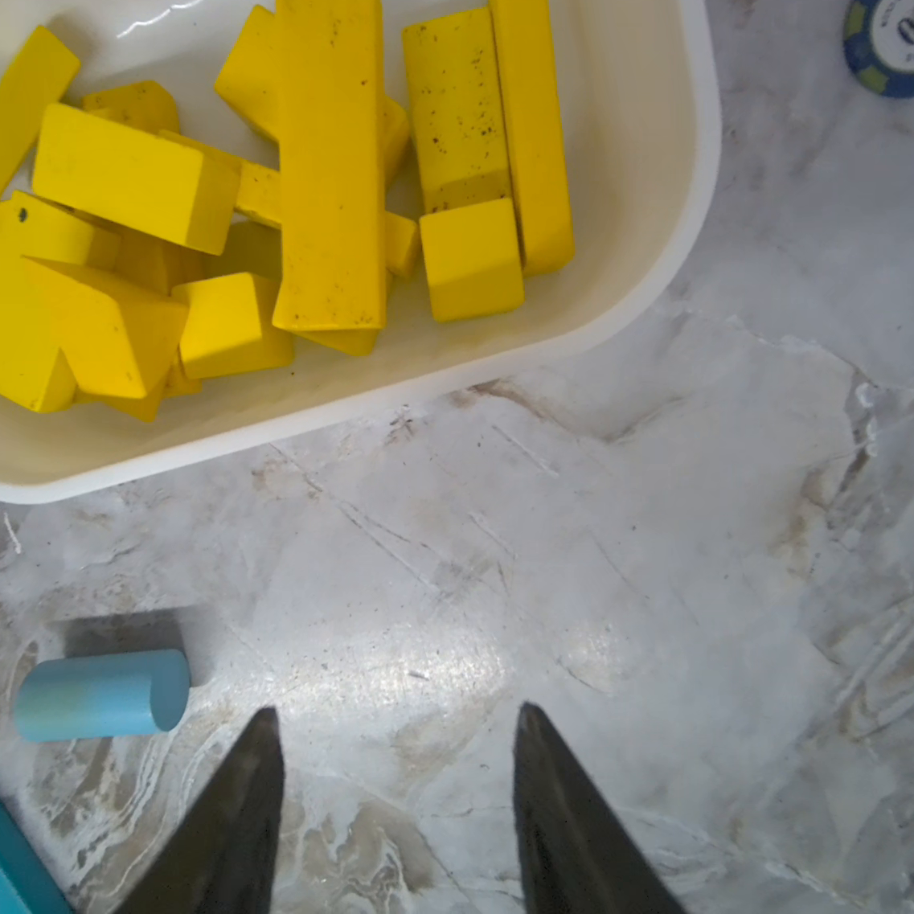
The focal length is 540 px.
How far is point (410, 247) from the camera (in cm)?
17.3
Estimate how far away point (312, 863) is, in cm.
24.1
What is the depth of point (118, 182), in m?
0.155
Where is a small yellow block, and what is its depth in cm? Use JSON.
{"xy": [467, 235], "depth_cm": 16.8}
